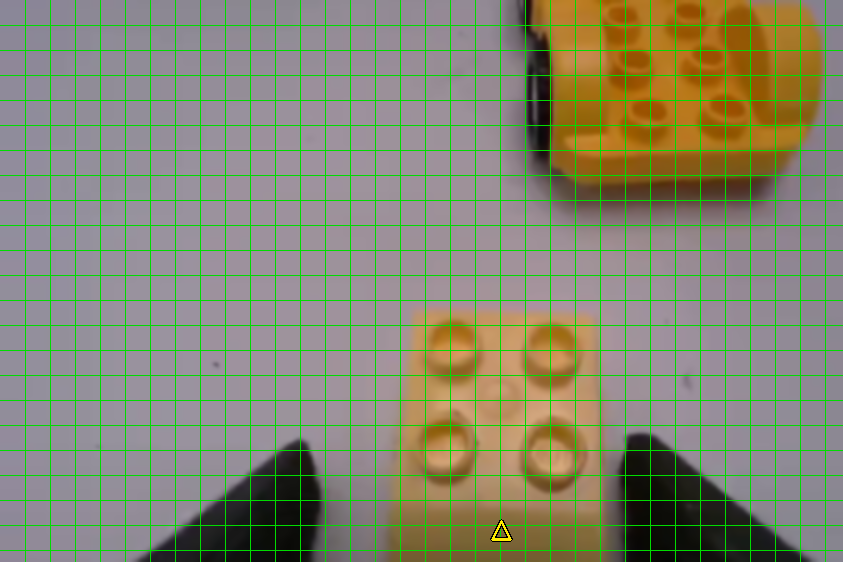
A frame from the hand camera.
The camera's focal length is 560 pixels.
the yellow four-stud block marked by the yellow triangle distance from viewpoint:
3.1 inches
